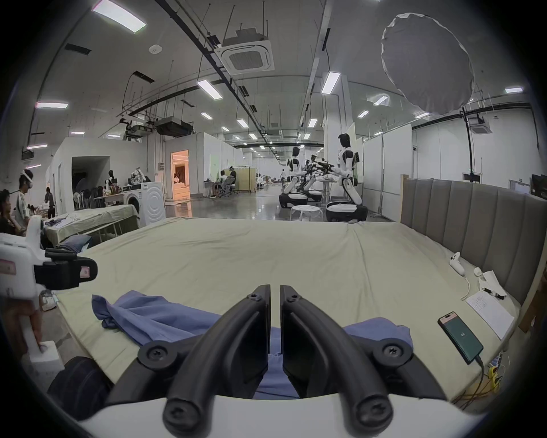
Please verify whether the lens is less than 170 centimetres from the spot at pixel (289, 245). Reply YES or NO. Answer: YES
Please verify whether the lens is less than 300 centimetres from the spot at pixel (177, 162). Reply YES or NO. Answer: NO
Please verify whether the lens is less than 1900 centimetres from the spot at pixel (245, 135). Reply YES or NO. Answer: YES
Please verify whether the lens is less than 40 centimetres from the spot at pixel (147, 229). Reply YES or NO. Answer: NO
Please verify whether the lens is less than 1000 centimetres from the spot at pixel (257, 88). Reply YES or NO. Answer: YES
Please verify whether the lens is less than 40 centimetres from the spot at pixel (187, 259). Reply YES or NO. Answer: NO
